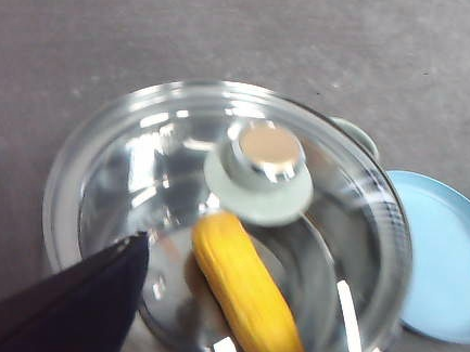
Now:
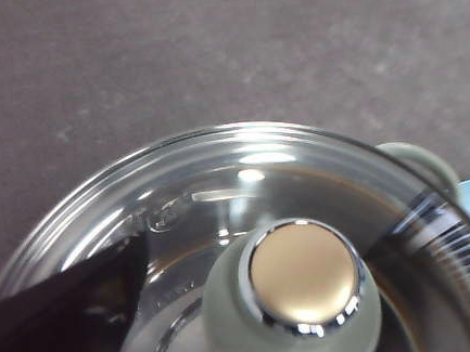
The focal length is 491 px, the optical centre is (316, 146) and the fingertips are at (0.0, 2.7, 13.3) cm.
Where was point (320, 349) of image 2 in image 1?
[272, 198]
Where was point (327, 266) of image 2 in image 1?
[282, 149]
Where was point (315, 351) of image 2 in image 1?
[269, 199]
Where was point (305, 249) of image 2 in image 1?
[271, 139]
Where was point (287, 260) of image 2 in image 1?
[260, 142]
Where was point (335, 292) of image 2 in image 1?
[285, 161]
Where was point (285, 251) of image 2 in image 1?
[260, 137]
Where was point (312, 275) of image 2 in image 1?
[274, 152]
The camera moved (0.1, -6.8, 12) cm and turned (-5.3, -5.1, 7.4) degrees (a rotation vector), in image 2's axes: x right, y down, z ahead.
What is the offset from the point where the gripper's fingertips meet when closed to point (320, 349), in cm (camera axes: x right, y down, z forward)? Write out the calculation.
Match in image 1: (272, 198)
Lens distortion: small
Without the rotation = (272, 198) rotated by (5.3, 5.1, -7.4) degrees = (320, 155)
Parallax in y = 155 - 349 = -194 px
Pixels from centre = 155 - 146 = 9 px
Depth = (focal length * move down - pixels from centre * move ahead) / parallax = (491 * (-6.8) - 9 * 12) / (-194) = (-3338.8 - 108) / (-194) = -3446.8 / (-194) = 17.8 cm
Right of the camera = (x - centre x) * depth / focal length = (320 - 316) * 17.8 / 491 = 0.1 cm
Down from the camera = (y - centre y) * depth / focal length = (349 - 146) * 17.8 / 491 = 7.4 cm
From the fingertips = (right, down, depth) - fingertips = (0.1, 7.4, 17.8) - (0.0, 2.7, 13.3) = (0.1, 4.7, 4.5) cm
Is that point where the fingertips would close? no
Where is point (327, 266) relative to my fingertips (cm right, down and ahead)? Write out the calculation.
Match in image 1: (282, 149)
Lens distortion: small
Without the rotation = (282, 149) rotated by (5.3, 5.1, -7.4) degrees = (323, 105)
Parallax in y = 105 - 266 = -161 px
Pixels from centre = 105 - 146 = -41 px
Depth = (focal length * move down - pixels from centre * move ahead) / parallax = (491 * (-6.8) - (-41) * 12) / (-161) = (-3338.8 - (-492)) / (-161) = -2846.8 / (-161) = 17.7 cm
Right of the camera = (x - centre x) * depth / focal length = (327 - 316) * 17.7 / 491 = 0.4 cm
Down from the camera = (y - centre y) * depth / focal length = (266 - 146) * 17.7 / 491 = 4.3 cm
From the fingertips = (right, down, depth) - fingertips = (0.4, 4.3, 17.7) - (0.0, 2.7, 13.3) = (0.4, 1.6, 4.4) cm
Is that point where the fingertips would close? no
